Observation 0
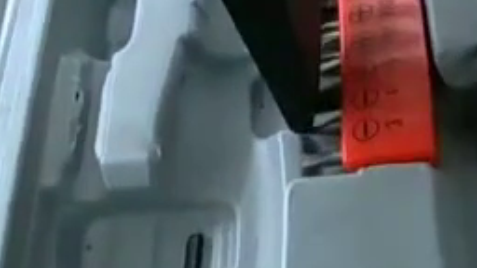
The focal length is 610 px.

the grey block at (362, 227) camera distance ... 96 millimetres
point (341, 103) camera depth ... 109 millimetres
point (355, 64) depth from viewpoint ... 111 millimetres
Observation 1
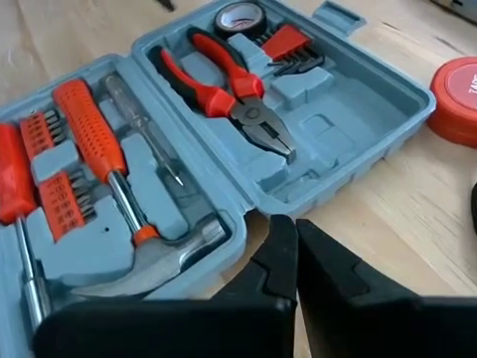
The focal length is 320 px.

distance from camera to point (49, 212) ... 192 millimetres
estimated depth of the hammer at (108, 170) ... 201 millimetres
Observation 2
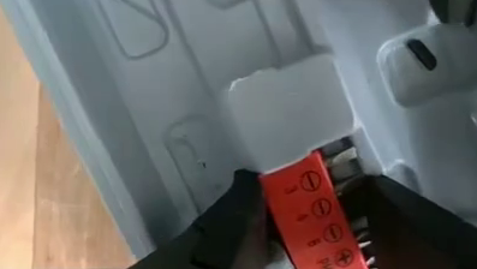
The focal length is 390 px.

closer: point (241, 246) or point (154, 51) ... Point (241, 246)
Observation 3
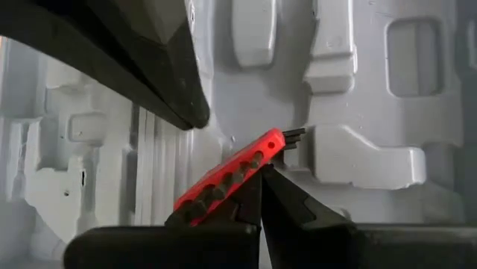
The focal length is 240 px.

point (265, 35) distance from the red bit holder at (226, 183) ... 75 millimetres
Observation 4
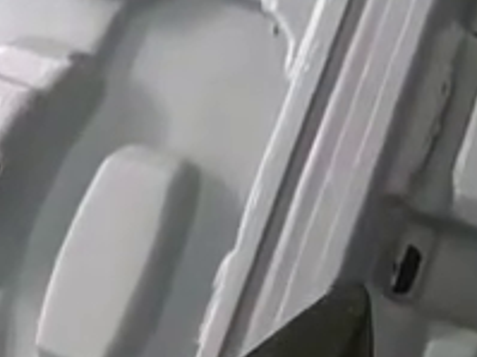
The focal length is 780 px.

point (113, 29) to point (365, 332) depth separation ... 91 millimetres
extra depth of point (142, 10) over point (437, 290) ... 41 millimetres
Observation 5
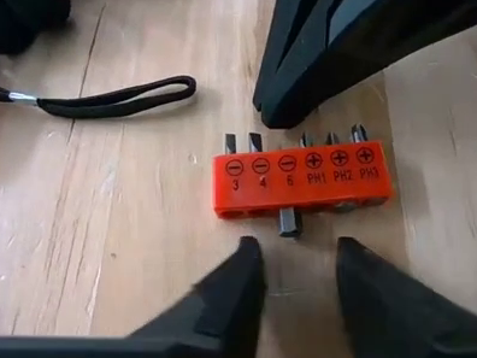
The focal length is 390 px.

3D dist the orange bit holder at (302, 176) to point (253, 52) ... 55 millimetres
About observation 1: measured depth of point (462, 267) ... 146 millimetres
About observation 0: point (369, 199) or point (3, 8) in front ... Point (369, 199)
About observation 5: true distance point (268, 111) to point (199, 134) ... 24 millimetres
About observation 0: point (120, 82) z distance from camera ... 120 millimetres
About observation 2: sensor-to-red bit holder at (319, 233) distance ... 99 millimetres
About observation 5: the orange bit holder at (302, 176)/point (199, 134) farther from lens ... Point (199, 134)
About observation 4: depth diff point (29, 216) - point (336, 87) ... 47 millimetres
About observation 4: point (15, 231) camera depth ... 184 millimetres
